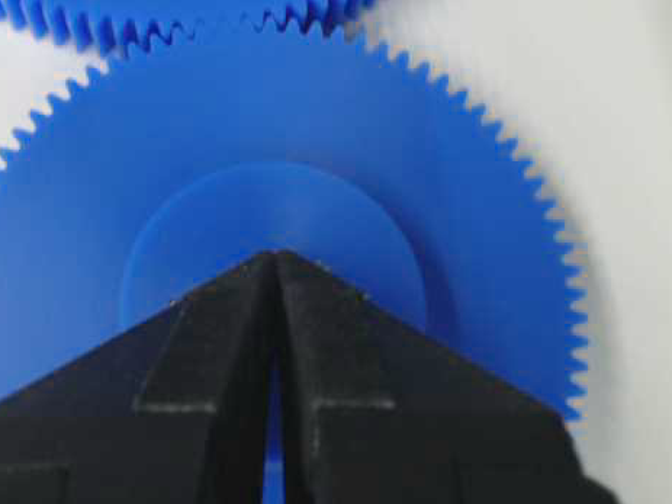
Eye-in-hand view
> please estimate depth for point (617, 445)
Approximately 18.7 centimetres
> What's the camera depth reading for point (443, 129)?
Approximately 17.8 centimetres
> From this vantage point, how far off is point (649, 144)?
Approximately 19.7 centimetres
